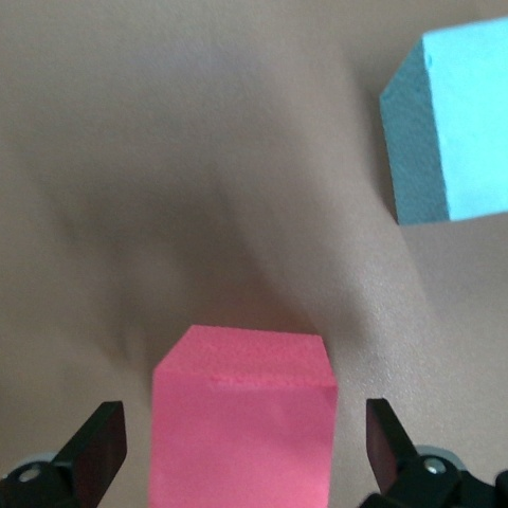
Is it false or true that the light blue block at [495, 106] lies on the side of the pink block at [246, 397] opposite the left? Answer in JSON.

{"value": "true"}

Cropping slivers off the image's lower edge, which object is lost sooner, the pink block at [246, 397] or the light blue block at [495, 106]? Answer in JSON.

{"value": "the pink block"}

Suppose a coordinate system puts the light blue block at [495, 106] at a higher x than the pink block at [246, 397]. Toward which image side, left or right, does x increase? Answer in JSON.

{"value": "right"}

